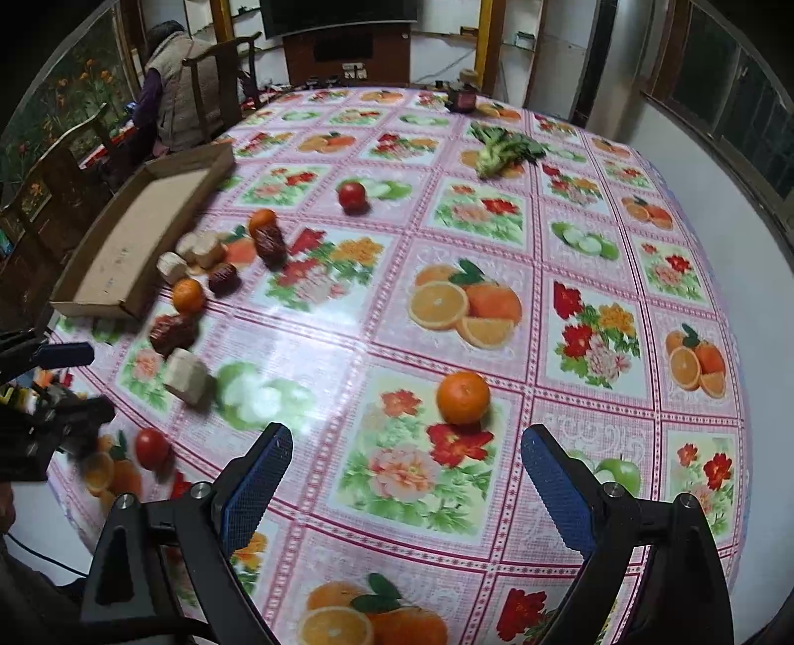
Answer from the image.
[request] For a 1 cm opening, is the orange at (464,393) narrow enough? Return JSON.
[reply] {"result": false}
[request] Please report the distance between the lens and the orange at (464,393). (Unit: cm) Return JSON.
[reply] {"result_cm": 17.9}
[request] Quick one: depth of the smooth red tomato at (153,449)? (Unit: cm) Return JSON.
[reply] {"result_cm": 15.3}
